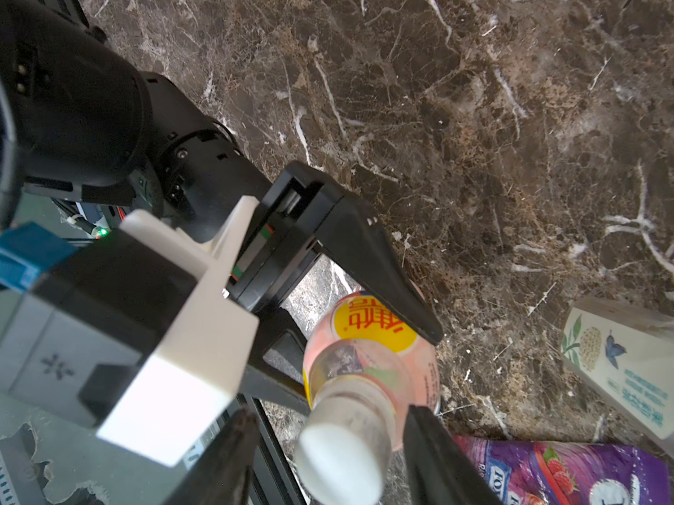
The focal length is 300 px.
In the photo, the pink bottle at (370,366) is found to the right of the gripper.
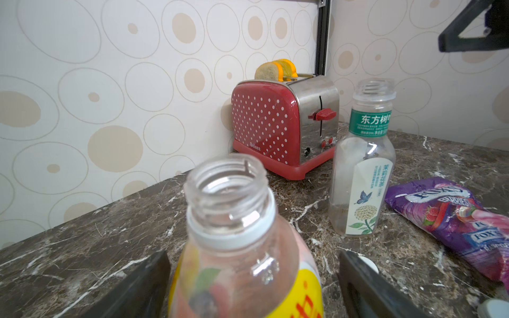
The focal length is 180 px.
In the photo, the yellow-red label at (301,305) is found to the right of the gripper.
